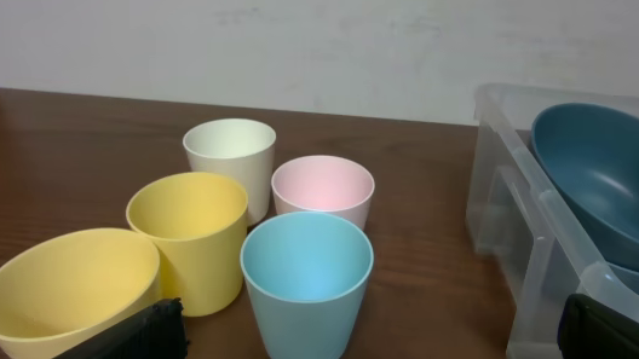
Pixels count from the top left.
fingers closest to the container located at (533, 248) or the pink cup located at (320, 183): The container
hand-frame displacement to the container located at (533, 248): 10.1 cm to the right, 6.8 cm down, 12.2 cm forward
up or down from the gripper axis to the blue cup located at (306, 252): Down
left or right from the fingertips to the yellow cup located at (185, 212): Left
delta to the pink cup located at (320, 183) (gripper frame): 4.2 cm to the left, 9.4 cm down, 25.9 cm forward
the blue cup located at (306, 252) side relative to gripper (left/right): Left
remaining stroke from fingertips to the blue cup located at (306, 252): 15.7 cm
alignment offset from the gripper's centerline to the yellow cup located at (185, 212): 14.3 cm to the left, 9.0 cm down
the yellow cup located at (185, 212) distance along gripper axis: 19.9 cm
